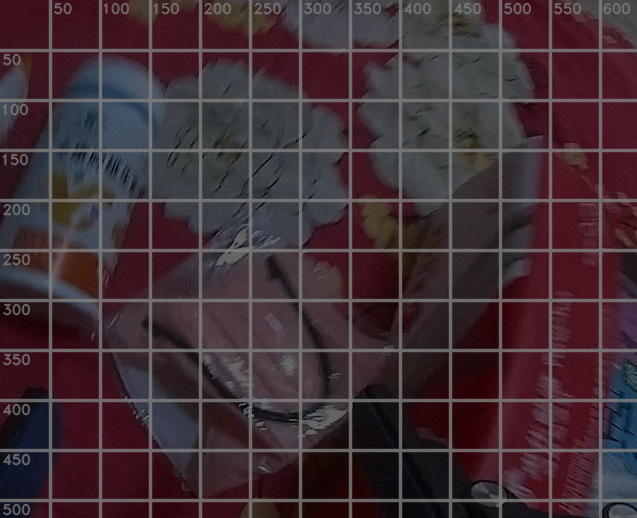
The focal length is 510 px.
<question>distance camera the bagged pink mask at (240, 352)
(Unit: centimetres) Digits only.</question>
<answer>18.6</answer>
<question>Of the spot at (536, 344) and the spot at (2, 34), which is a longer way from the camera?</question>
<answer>spot at (2, 34)</answer>
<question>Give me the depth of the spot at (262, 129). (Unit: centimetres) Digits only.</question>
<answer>25.3</answer>
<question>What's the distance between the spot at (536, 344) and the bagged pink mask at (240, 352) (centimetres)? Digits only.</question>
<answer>10.7</answer>
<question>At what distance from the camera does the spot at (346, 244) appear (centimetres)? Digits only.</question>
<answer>24.2</answer>
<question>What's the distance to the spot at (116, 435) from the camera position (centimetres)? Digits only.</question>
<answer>16.5</answer>
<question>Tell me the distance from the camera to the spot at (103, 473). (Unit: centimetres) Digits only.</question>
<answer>15.5</answer>
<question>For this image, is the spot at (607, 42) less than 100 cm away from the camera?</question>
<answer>Yes.</answer>
